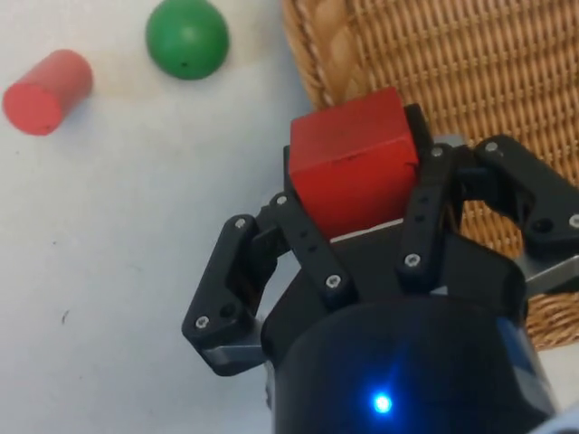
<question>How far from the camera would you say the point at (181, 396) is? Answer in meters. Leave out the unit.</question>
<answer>0.492</answer>
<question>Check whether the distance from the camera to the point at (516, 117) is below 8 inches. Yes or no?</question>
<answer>no</answer>
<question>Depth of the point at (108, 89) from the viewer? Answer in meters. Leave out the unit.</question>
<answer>0.337</answer>
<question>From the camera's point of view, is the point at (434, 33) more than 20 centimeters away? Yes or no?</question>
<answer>yes</answer>
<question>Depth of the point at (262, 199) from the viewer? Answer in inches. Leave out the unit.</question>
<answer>15.0</answer>
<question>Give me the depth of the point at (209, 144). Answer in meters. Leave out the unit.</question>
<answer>0.357</answer>
